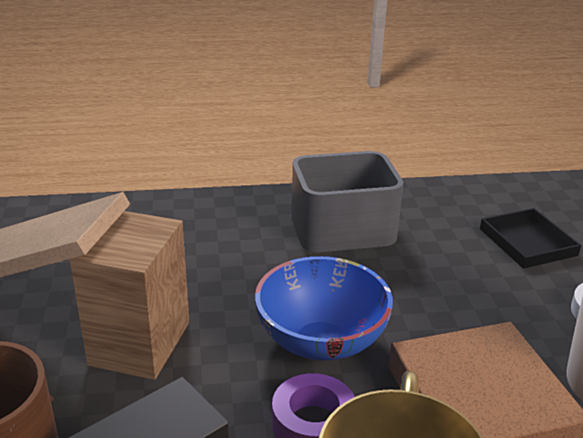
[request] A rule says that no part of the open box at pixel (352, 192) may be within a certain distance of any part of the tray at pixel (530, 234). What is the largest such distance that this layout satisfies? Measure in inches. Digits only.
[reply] 3.1
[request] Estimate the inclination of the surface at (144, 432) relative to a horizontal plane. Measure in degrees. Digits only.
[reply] 0
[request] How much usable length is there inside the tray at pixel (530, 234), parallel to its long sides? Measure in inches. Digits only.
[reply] 2.5
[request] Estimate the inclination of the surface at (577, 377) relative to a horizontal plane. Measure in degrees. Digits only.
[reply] 87
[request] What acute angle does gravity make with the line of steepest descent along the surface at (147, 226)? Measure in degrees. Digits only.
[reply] 90
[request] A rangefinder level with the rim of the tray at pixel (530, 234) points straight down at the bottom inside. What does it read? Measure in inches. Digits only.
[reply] 0.4
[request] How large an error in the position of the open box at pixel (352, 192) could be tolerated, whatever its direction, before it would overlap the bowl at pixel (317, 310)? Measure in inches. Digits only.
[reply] 2.6
